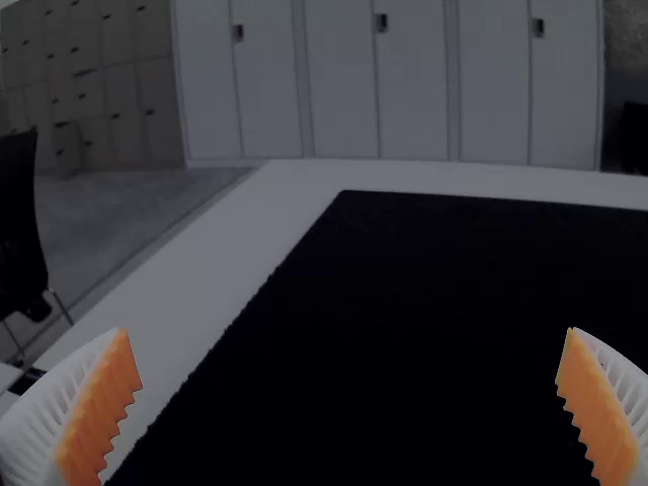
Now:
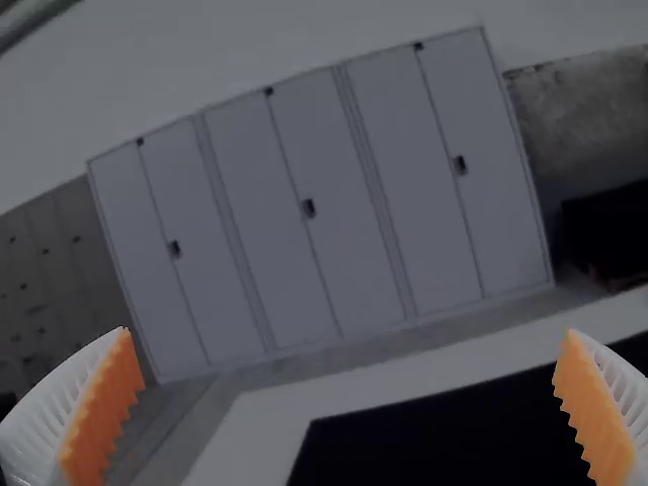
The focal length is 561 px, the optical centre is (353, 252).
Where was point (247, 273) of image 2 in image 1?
[304, 72]
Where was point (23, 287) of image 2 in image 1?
[74, 50]
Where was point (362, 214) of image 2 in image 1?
[433, 44]
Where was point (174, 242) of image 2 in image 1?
[240, 25]
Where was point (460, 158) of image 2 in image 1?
[540, 21]
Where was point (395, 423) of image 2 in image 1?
[426, 209]
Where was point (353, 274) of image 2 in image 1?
[409, 99]
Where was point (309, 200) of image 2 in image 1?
[383, 15]
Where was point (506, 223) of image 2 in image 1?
[569, 98]
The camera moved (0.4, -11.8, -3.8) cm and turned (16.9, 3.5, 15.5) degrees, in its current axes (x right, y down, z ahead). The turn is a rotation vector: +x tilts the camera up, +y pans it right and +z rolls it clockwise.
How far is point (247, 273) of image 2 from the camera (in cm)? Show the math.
Match in image 1: (304, 72)
Lens distortion: too large to triangulate
Estimated depth ≈ 364.1 cm
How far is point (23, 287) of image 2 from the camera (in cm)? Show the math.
Match in image 1: (74, 50)
Lens distortion: too large to triangulate
Estimated depth ≈ 390.7 cm
